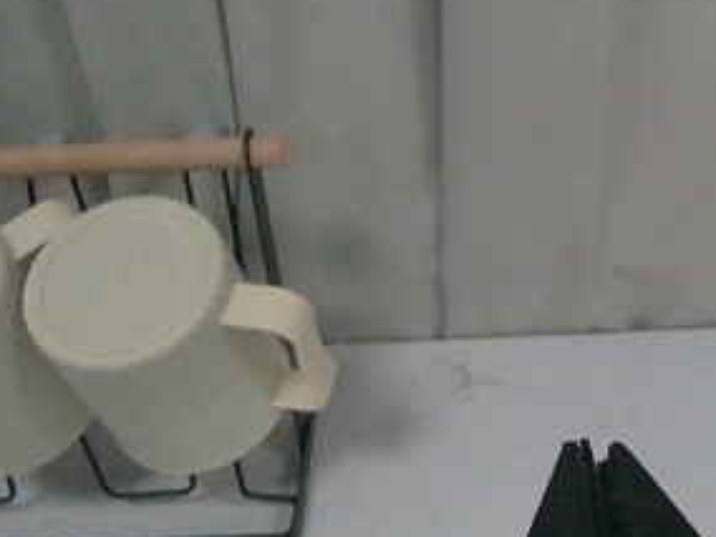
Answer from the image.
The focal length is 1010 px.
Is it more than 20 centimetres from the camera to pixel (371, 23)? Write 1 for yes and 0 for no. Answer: 1
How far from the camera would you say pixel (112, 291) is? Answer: Maybe 37.6 centimetres.
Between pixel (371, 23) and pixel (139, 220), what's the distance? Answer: They're about 13.8 centimetres apart.
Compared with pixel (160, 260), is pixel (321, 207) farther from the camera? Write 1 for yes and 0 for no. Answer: 1
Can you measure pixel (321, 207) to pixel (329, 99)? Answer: Around 6.7 centimetres.
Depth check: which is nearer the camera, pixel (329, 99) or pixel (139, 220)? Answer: Pixel (139, 220), I think.
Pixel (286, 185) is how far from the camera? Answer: The depth is 50.9 centimetres.
